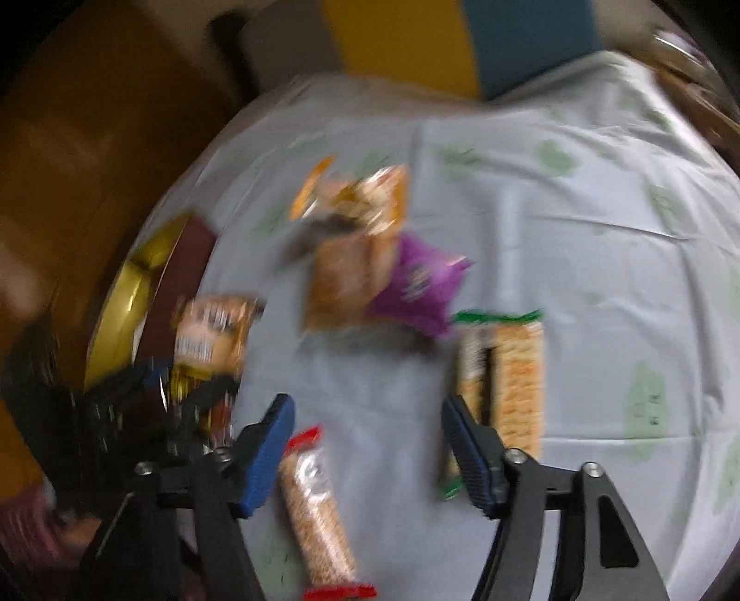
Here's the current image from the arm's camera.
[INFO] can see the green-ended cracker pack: true
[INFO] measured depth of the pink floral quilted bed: pink floral quilted bed not found
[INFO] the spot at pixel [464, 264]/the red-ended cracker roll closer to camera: the red-ended cracker roll
